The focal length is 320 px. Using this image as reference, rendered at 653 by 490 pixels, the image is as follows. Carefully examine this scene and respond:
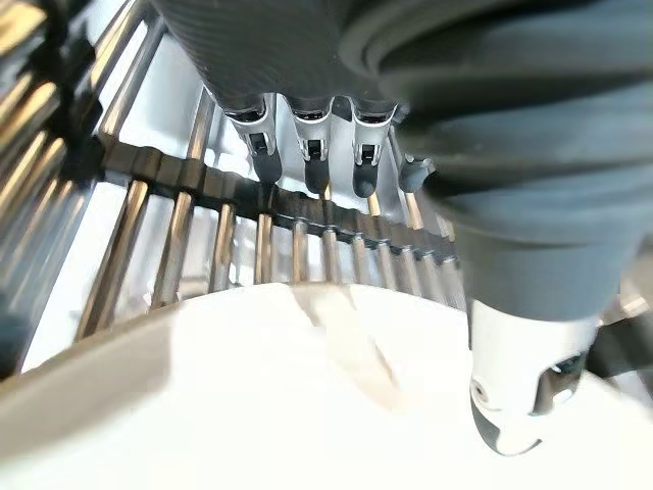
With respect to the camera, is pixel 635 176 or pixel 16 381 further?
pixel 16 381

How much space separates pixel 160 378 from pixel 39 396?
3.0 centimetres

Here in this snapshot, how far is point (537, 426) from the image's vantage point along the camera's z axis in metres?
0.086

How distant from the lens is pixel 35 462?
8.9 centimetres

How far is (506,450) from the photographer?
9.6 cm

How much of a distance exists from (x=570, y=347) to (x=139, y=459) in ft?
0.401

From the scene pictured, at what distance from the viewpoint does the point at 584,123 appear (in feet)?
0.148

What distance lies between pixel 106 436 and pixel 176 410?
0.068 ft

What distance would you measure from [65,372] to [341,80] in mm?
110

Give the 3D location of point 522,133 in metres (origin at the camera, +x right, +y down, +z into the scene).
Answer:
(0.028, -0.019, 0.048)

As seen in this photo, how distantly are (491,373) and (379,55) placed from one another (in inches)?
2.97

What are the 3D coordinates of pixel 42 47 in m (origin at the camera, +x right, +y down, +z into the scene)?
(-0.086, -0.064, 0.094)

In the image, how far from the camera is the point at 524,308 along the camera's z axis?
6.6cm

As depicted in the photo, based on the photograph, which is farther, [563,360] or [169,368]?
[169,368]

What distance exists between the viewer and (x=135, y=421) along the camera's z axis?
0.331 ft

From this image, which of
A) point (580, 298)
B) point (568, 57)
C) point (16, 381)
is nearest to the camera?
point (568, 57)

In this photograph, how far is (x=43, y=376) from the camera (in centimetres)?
9.0

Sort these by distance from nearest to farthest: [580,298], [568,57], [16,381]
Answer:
[568,57] < [580,298] < [16,381]

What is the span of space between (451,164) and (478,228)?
13 mm

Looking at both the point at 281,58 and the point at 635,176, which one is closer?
the point at 635,176

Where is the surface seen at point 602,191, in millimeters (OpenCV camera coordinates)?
(41, -11, 50)

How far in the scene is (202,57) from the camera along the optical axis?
0.254ft

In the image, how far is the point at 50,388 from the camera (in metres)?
0.091
